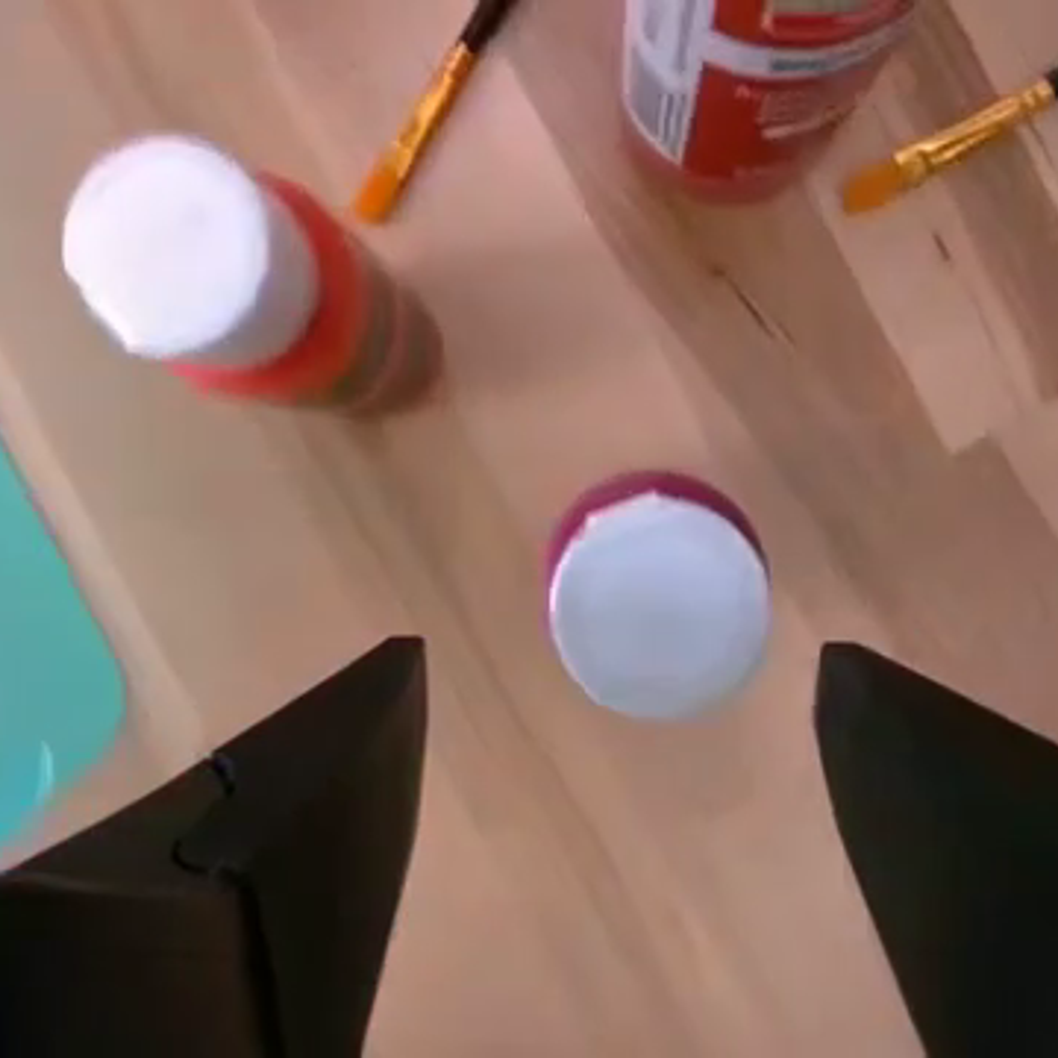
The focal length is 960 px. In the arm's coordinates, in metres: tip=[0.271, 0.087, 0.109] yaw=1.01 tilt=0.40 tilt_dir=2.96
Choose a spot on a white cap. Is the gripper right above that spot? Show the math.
White cap: pixel (659, 598)
Going straight down, the gripper lands at: (635, 695)
Gap right in the picture ≈ 0.003 m
Gap up in the picture ≈ 0.011 m
Picture right, in the arm's axes = (cos(yaw), sin(yaw)) = (cos(1.01), sin(1.01)) = (0.532, 0.847)
Picture up, in the arm's axes = (-sin(yaw), cos(yaw)) = (-0.847, 0.532)
Move = gap right × picture right + gap up × picture up = 0.003 × (0.532, 0.847) + 0.011 × (-0.847, 0.532) = (-0.008, 0.008) m
New position = tip + move = (0.271, 0.087) + (-0.008, 0.008) = (0.263, 0.095) m
Distance to move = √((-0.008)² + 0.008²) = 0.011 m
Lined up (within 0.02 m)? 0.011 < 0.02, so yes
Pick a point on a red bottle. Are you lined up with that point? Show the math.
Red bottle: pixel (233, 271)
Going straight down, the gripper lands at: (635, 695)
Gap right in the picture ≈ -0.049 m
Gap up in the picture ≈ 0.052 m
Picture right, in the arm's axes = (cos(yaw), sin(yaw)) = (cos(1.01), sin(1.01)) = (0.532, 0.847)
Picture up, in the arm's axes = (-sin(yaw), cos(yaw)) = (-0.847, 0.532)
Move = gap right × picture right + gap up × picture up = -0.049 × (0.532, 0.847) + 0.052 × (-0.847, 0.532) = (-0.070, -0.014) m
New position = tip + move = (0.271, 0.087) + (-0.070, -0.014) = (0.201, 0.073) m
Distance to move = √((-0.070)² + (-0.014)²) = 0.071 m
Lined up (within 0.02 m)? 0.071 ≥ 0.02, so no
